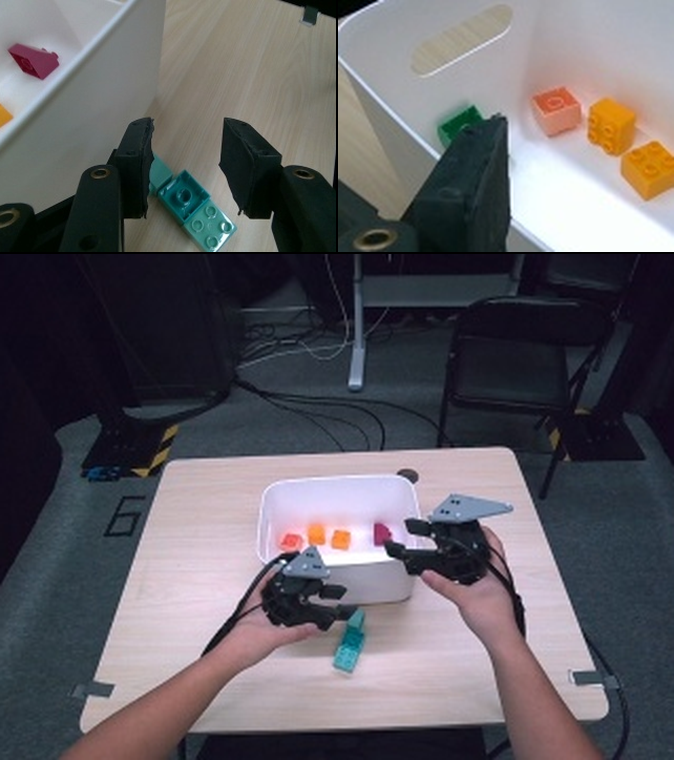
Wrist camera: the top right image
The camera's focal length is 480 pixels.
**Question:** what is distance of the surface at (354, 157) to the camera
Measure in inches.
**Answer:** 16.0 in.

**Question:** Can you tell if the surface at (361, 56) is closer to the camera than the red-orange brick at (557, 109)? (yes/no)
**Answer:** Yes.

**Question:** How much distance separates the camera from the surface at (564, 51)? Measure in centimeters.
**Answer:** 37.4 cm.

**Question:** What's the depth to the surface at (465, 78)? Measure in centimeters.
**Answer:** 34.7 cm.

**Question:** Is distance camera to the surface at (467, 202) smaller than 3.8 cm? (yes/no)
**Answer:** No.

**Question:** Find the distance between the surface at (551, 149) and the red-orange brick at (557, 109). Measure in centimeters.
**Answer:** 3.2 cm.

